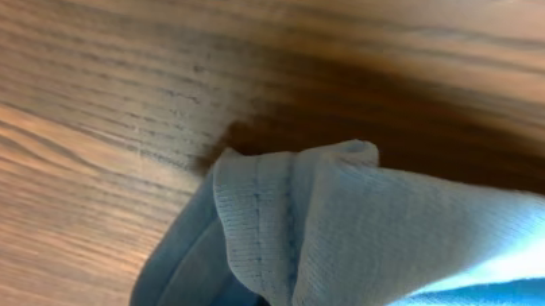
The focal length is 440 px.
I need to know if the point at (76, 72) is closer than 0.3 meters to the camera. Write 1 for yes and 0 for no.
1
I need to know if the point at (11, 49) is closer than 0.3 meters to the camera. Write 1 for yes and 0 for no.
1
I need to know if the point at (30, 299) is closer than 0.4 meters to the camera. Write 1 for yes and 0 for no.
1
I need to know if the point at (371, 201) is closer than 0.044 meters to the camera. Write 1 for yes and 0 for no.
0
I need to know if the point at (266, 131) is closer than 0.28 meters to the camera. Write 1 for yes and 0 for no.
1
